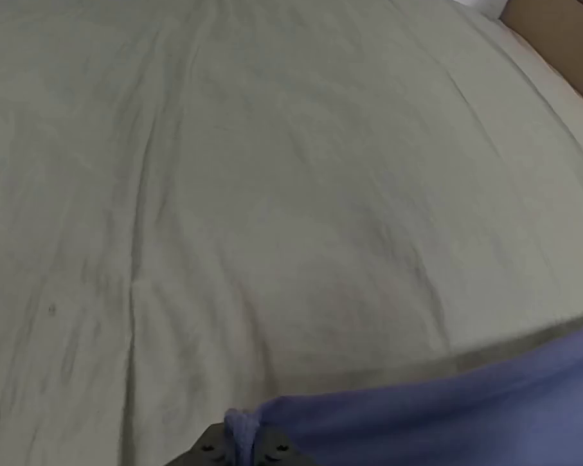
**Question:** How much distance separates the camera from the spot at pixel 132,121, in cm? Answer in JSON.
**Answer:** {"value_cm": 21.4}

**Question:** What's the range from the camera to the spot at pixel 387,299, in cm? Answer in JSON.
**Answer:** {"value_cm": 17.7}

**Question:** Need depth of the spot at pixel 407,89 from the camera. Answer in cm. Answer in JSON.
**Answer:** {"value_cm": 32.5}

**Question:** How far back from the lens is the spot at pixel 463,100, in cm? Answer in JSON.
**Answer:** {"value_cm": 34.9}

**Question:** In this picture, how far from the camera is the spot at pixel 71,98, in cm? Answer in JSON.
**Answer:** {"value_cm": 21.8}

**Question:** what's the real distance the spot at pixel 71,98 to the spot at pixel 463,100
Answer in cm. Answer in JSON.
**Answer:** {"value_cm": 36.3}

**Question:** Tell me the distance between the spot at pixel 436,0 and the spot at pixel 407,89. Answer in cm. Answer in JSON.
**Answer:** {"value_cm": 59.6}

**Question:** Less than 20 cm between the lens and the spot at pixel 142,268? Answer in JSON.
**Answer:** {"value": true}

